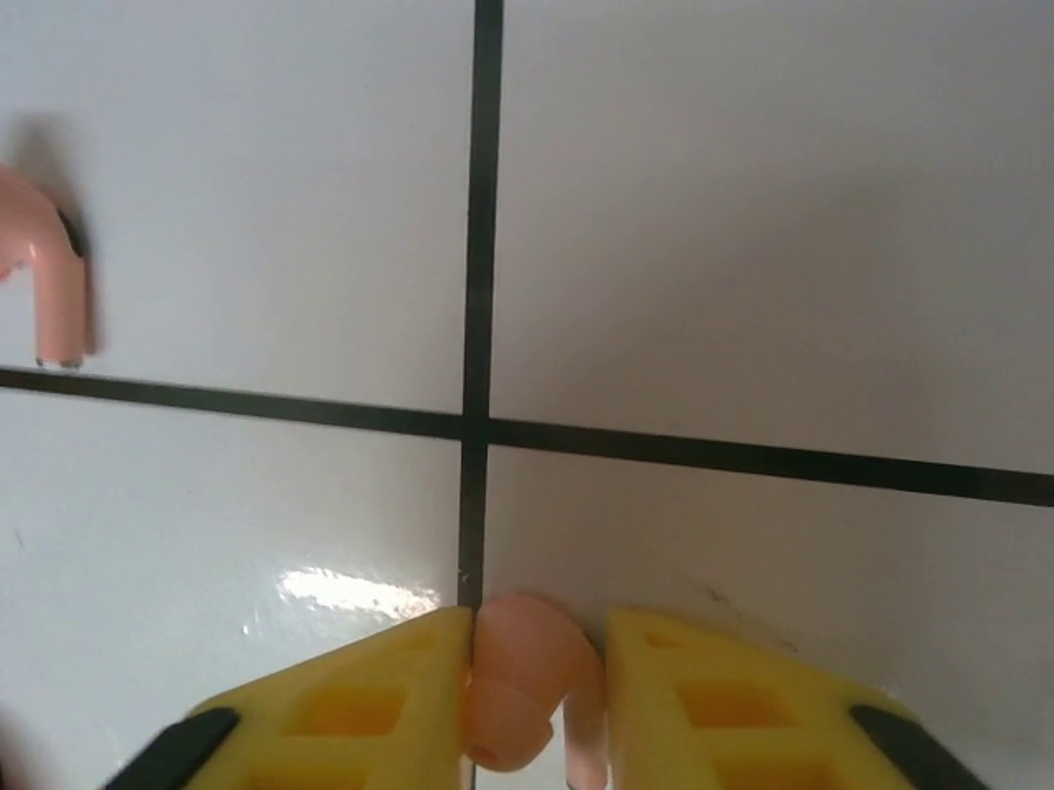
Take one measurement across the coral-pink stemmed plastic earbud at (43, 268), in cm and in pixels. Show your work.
True span ≈ 2.6 cm
Edges: (43, 195), (43, 364)
Span in the image = 364 − 195 = 169 px
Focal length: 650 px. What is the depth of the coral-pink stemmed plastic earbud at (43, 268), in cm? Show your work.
Distance from the camera = focal length × true span ÷ span in the image = 650 × 2.6 ÷ 169 = 10.0 cm
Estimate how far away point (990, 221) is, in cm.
7.3
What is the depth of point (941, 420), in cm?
7.8
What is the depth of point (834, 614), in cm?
8.5
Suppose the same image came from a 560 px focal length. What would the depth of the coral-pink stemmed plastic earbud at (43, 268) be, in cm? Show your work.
Distance from the camera = focal length × true span ÷ span in the image = 560 × 2.6 ÷ 169 = 8.6 cm
